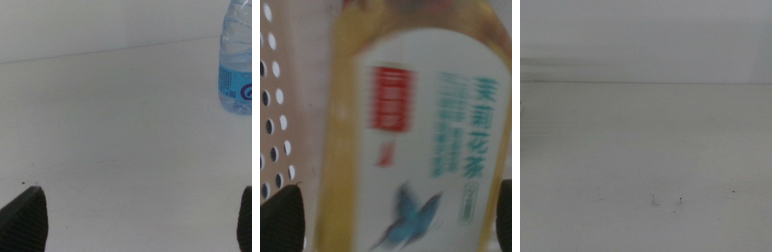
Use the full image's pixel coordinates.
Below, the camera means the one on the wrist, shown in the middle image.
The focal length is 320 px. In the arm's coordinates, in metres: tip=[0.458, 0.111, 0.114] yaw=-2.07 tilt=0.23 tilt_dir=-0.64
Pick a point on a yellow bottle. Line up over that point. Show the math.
Yellow bottle: pixel (420, 133)
Going straight down, the gripper lands at: (399, 206)
Gap right in the picture ≈ 0.009 m
Gap up in the picture ≈ 0.028 m
Picture right, in the arm's axes = (cos(yaw), sin(yaw)) = (cos(-2.07), sin(-2.07)) = (-0.479, -0.878)
Picture up, in the arm's axes = (-sin(yaw), cos(yaw)) = (0.878, -0.479)
Move = gap right × picture right + gap up × picture up = 0.009 × (-0.479, -0.878) + 0.028 × (0.878, -0.479) = (0.020, -0.021) m
Target = tip + move = (0.458, 0.111) + (0.020, -0.021) = (0.478, 0.090) m
Distance to move = √(0.020² + (-0.021)²) = 0.029 m
Lined up already (within 0.02 m)? 0.029 ≥ 0.02, so no
